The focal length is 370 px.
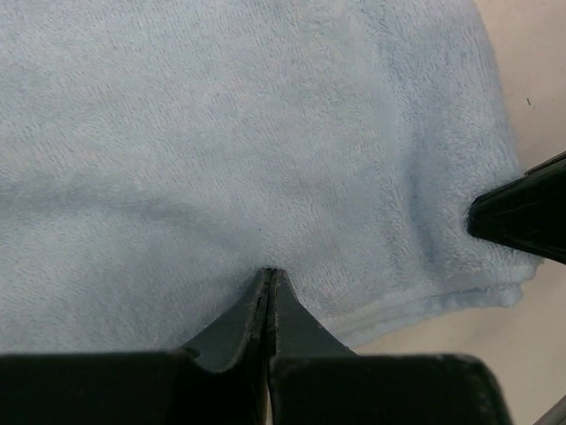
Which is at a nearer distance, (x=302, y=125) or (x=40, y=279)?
(x=40, y=279)

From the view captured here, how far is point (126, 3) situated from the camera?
127 mm

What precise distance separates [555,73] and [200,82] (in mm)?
216

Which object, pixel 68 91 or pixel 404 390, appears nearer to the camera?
pixel 404 390

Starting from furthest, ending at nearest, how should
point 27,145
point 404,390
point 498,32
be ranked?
point 498,32 → point 27,145 → point 404,390

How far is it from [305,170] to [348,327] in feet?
0.231

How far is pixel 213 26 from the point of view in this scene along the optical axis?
13.8 cm

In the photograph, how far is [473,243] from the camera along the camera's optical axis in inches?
5.71

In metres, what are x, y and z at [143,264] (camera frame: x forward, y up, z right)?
(0.129, -0.018, -0.048)

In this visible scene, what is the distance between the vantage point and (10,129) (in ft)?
0.375

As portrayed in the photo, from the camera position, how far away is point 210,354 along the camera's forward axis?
0.239ft

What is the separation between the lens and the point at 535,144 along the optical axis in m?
0.211

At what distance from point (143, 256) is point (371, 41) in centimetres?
12.5

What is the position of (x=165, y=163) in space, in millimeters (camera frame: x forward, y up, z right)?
(130, 17, -40)

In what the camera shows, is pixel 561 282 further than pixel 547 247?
Yes

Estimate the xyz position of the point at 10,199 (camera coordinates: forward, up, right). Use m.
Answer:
(0.115, 0.004, -0.083)

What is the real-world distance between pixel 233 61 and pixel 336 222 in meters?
0.075

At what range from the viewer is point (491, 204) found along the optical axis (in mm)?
134

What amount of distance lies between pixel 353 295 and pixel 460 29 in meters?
0.120

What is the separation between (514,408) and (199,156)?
207 mm

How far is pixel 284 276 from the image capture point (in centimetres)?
13.9

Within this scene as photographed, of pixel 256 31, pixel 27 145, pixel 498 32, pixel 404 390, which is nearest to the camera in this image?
pixel 404 390

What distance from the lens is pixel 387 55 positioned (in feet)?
0.517
